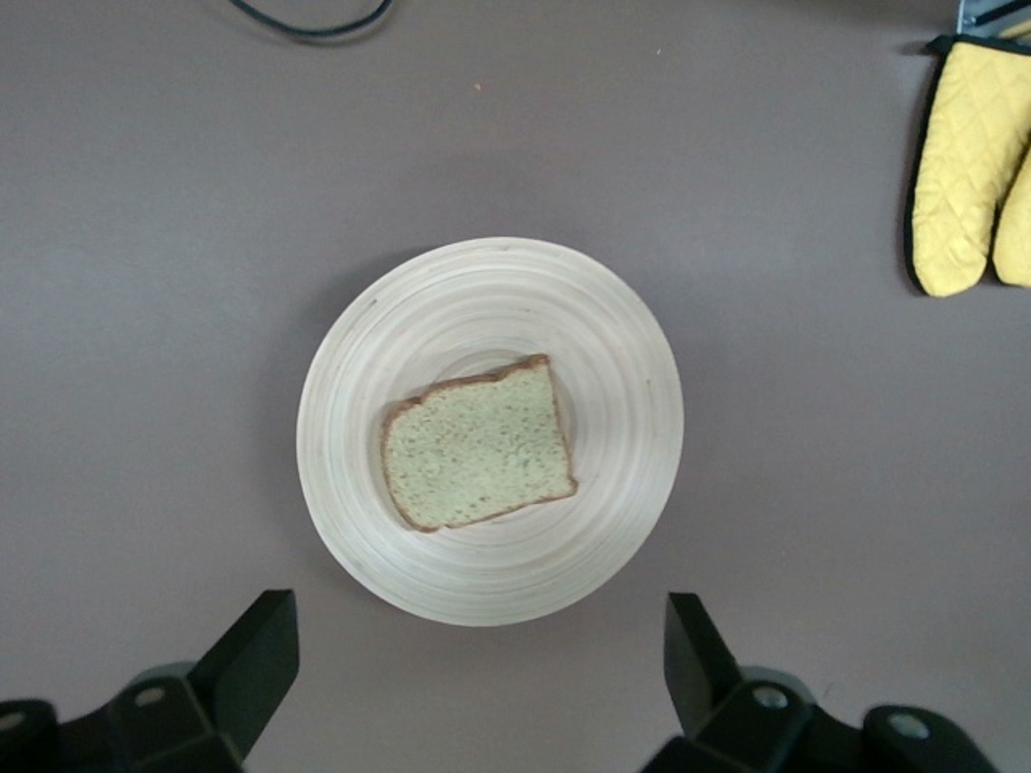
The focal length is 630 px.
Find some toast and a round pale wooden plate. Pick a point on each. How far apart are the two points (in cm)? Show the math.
Toast: at (479, 445), depth ≈ 48.4 cm
Round pale wooden plate: at (622, 337), depth ≈ 50.5 cm
Gap across the image ≈ 14.3 cm
Depth gap = 50.5 − 48.4 = 2.1 cm
Distance = √(gap across the image² + depth gap²) = √(14.3² + 2.1²) = 14.5 cm
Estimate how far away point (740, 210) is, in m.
0.547
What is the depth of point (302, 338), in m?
0.465
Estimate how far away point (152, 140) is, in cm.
41.5
